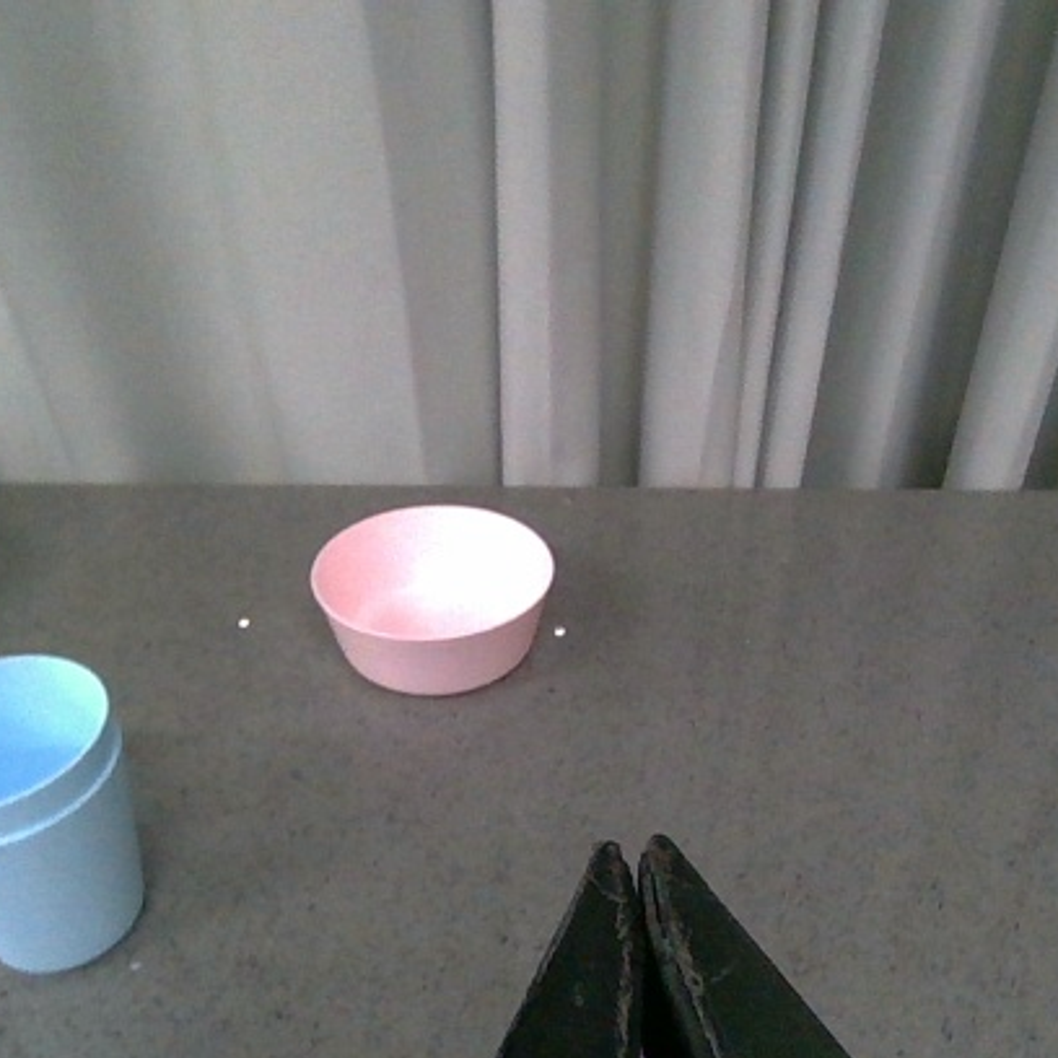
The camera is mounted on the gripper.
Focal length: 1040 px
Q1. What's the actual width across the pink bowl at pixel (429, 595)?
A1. Approx. 4.4 inches

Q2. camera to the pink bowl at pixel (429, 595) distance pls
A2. Approx. 22.4 inches

